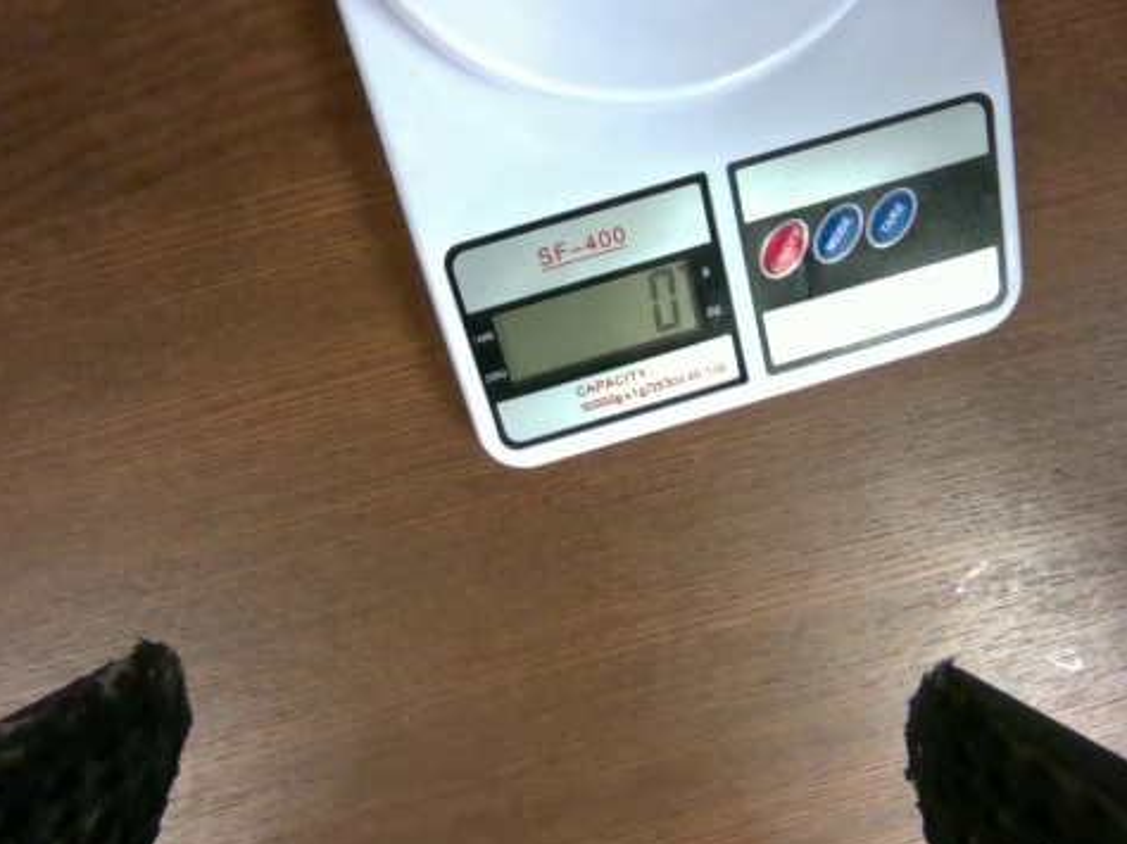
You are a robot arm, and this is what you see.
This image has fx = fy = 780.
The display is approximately 1.7 centimeters in width.
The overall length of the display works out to 5.1 centimeters.
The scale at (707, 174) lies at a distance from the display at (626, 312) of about 3.9 centimeters.
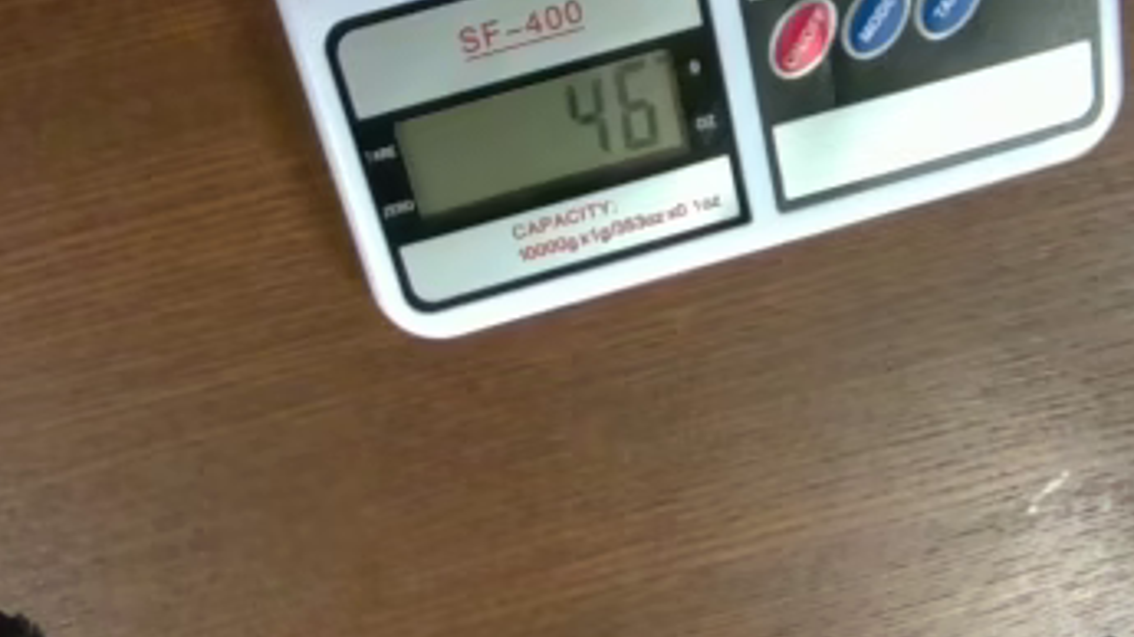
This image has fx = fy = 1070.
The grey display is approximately 1.7 centimeters in width.
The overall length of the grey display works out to 5.1 centimeters.
